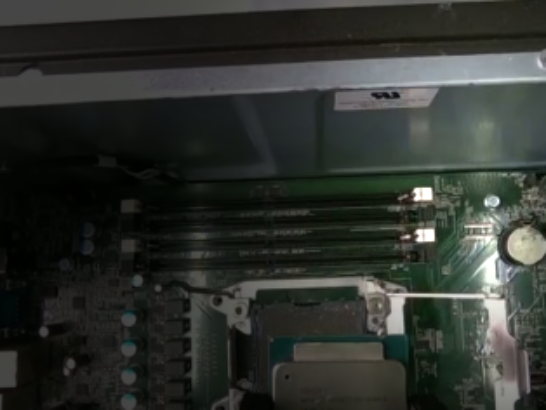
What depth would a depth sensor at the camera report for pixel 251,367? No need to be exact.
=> 24 centimeters
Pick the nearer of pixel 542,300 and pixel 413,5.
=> pixel 413,5
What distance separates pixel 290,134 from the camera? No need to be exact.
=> 17 centimeters
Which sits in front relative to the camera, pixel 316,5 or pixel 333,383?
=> pixel 333,383
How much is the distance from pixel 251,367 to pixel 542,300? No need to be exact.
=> 15 centimeters
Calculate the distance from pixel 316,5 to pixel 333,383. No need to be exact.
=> 23 centimeters
